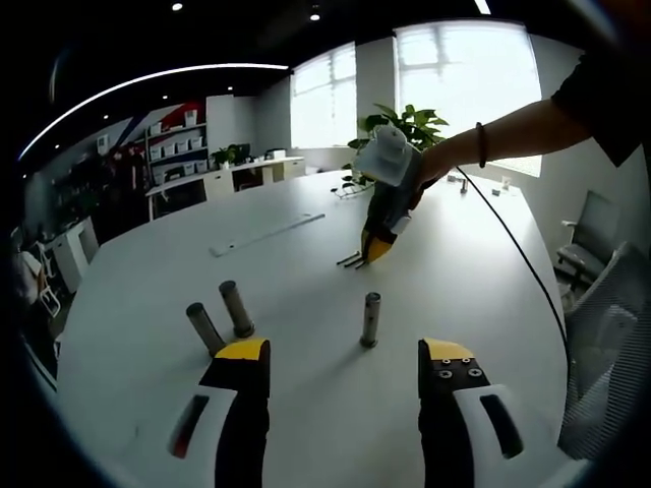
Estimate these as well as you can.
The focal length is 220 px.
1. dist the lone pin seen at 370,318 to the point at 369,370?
5.2 cm
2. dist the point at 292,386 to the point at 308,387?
1.5 cm
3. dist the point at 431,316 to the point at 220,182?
301.0 cm
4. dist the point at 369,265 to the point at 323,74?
417.8 cm
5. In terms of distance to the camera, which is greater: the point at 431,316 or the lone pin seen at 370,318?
the point at 431,316
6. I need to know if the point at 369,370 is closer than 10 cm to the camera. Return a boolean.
false
